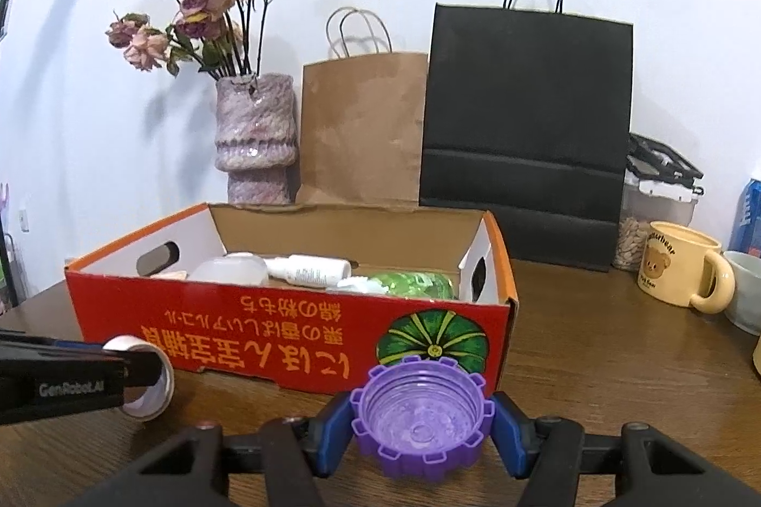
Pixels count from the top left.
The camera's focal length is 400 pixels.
The span of the purple lid at (422,414) from edge to edge is 4.6 centimeters.
Measured in 3D, the distance from the orange-edged cardboard box at (299,338) to the blue can at (756,216) is 64.5 centimeters.
